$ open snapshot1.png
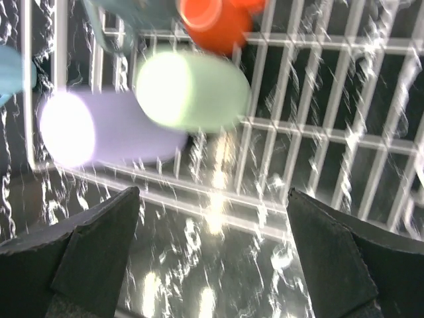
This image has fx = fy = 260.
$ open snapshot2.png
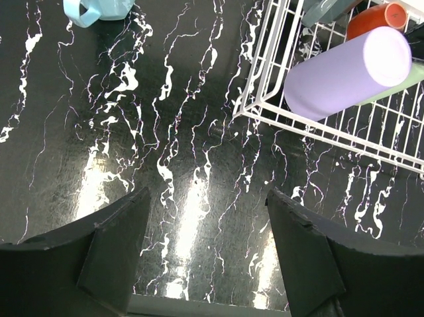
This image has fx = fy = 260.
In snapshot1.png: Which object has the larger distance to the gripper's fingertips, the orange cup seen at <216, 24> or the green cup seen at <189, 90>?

The orange cup

